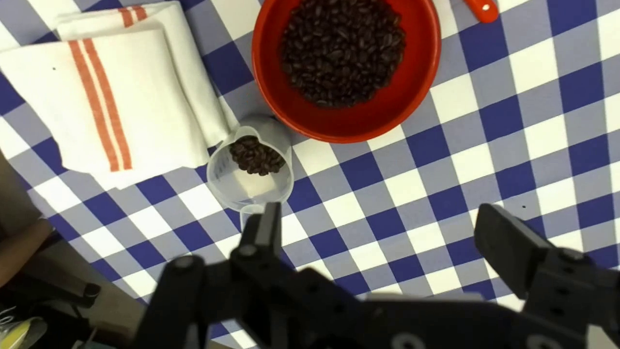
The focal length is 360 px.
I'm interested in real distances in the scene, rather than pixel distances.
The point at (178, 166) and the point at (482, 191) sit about 36.2 cm from each other.
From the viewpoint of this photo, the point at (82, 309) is 148.8 cm away.
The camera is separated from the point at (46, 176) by 43.4 cm.
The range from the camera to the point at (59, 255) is 133.6 cm.
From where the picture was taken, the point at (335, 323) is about 8.0 cm away.
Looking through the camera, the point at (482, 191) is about 43.6 cm away.
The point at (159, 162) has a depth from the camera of 39.4 cm.
